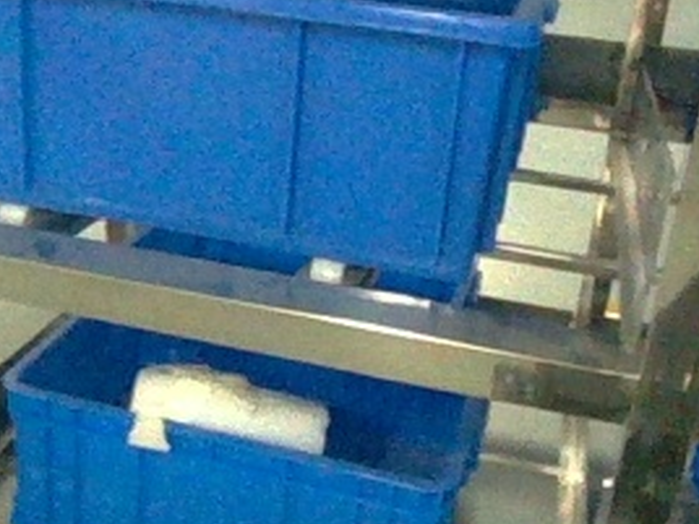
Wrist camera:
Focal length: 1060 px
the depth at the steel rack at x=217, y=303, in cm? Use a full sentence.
The steel rack at x=217, y=303 is at a depth of 65.8 centimetres.
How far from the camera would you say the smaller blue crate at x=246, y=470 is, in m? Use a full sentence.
Measured from the camera, the smaller blue crate at x=246, y=470 is 0.920 metres away.
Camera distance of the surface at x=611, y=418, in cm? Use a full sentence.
The depth of the surface at x=611, y=418 is 63.9 centimetres.
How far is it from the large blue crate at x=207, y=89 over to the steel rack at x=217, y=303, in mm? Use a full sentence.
The actual distance between the large blue crate at x=207, y=89 and the steel rack at x=217, y=303 is close to 135 millimetres.
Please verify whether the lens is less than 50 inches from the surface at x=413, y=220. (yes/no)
yes
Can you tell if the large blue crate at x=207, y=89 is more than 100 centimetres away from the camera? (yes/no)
no
